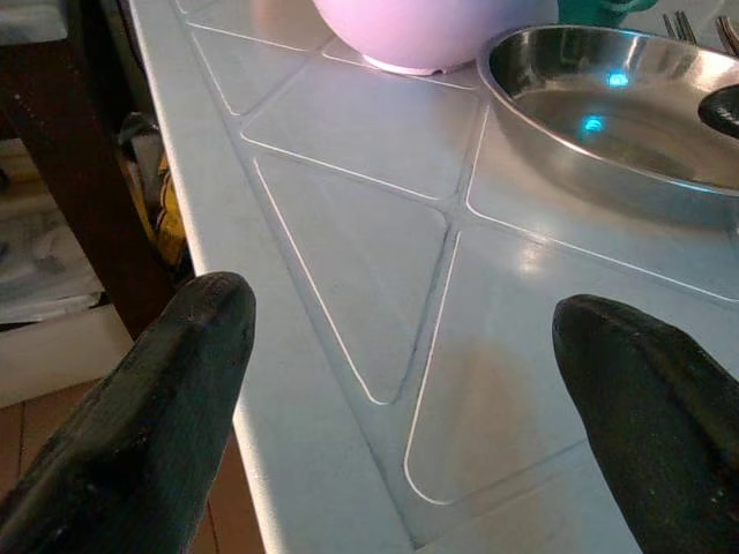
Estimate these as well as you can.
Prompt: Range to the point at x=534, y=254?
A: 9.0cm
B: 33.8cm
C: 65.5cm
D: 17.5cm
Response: D

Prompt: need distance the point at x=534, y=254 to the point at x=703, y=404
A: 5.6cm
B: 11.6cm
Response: B

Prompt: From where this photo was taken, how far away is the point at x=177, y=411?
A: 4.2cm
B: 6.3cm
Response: B

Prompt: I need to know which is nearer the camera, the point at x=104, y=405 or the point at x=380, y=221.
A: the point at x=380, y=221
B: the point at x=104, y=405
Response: B

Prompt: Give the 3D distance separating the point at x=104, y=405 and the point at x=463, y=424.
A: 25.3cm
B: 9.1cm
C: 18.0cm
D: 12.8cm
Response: B

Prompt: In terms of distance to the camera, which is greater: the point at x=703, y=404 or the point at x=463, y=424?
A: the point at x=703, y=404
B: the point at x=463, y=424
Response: B

